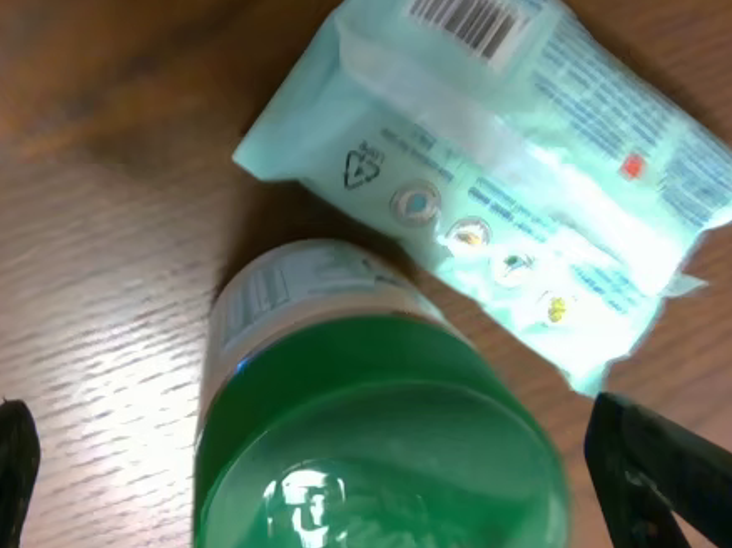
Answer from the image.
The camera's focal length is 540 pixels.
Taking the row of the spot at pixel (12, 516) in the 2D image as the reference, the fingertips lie above it.
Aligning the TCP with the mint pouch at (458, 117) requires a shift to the right.
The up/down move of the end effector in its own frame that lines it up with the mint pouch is 4 centimeters up.
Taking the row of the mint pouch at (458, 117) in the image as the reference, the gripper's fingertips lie below it.
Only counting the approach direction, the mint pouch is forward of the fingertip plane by 6 centimeters.
